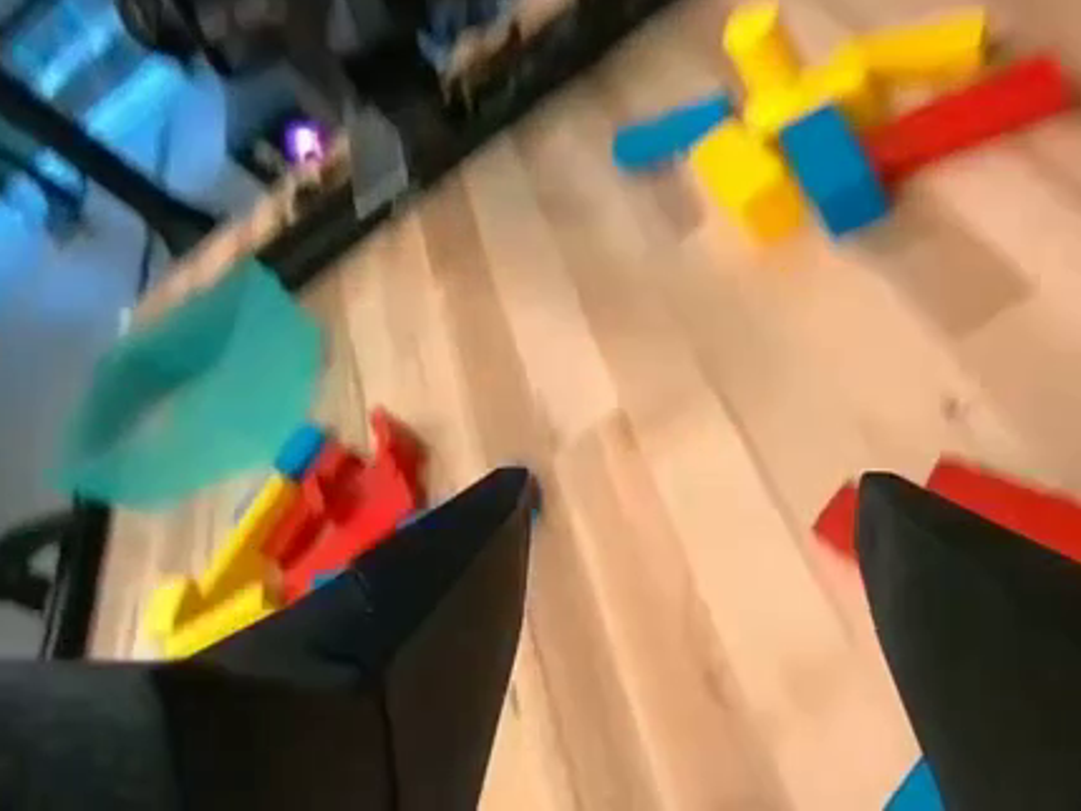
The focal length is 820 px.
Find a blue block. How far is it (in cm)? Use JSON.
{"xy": [827, 157], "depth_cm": 37.7}
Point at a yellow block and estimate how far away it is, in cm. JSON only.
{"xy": [737, 167], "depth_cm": 40.8}
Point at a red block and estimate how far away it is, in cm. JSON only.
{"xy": [1024, 94], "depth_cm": 35.8}
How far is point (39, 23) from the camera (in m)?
3.463
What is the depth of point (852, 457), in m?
0.325
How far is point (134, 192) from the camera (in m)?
2.832
